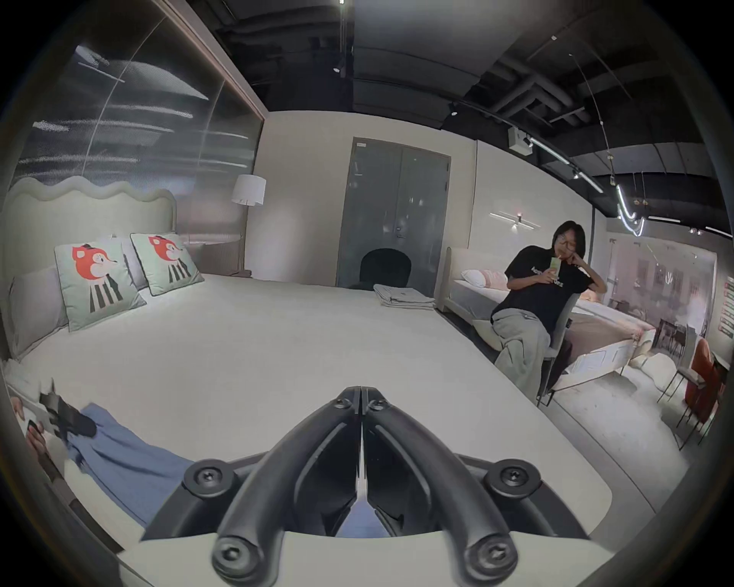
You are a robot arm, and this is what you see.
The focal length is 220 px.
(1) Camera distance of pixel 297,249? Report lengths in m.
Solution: 2.862 metres.
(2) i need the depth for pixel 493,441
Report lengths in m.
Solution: 0.308 metres.
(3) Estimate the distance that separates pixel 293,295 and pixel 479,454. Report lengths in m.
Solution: 1.054 metres.
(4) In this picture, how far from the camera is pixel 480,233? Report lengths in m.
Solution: 2.987 metres.
